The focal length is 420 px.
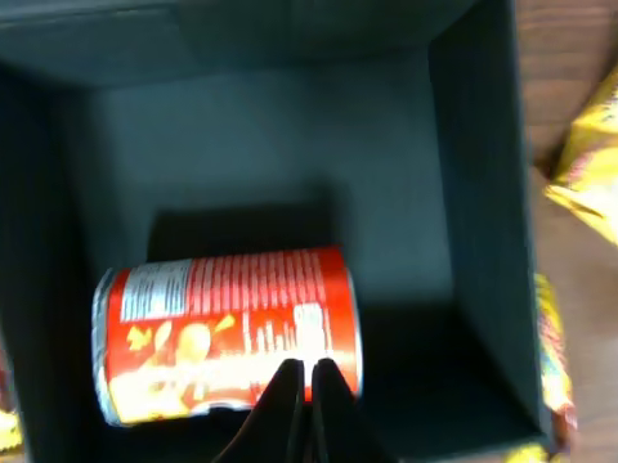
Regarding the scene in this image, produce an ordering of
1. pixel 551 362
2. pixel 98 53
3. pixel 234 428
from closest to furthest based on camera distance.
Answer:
pixel 98 53, pixel 234 428, pixel 551 362

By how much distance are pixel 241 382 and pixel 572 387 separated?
0.21m

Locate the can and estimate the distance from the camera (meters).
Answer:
[227,336], 0.150 meters

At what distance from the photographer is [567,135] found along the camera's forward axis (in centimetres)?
23.6

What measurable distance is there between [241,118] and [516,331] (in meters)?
0.16

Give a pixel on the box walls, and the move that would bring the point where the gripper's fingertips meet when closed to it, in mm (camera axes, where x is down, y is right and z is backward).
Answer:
(477,193), offset (-51, 76, -90)

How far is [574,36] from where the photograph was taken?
231 millimetres

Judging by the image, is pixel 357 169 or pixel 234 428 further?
pixel 357 169

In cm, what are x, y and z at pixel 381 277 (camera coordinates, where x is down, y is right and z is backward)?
(2.5, 4.0, -22.9)

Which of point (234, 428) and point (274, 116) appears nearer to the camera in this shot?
point (234, 428)

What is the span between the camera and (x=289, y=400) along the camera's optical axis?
7.1 cm

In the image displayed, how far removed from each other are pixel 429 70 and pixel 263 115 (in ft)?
0.30

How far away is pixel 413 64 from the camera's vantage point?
219 millimetres

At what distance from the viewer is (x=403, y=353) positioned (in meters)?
0.23

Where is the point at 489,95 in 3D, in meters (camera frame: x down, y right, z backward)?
(-0.053, 0.071, -0.165)

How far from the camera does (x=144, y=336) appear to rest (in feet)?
0.49

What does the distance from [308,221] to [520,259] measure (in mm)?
104

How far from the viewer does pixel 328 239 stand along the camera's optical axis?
0.738 feet

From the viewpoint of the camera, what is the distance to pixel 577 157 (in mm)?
216
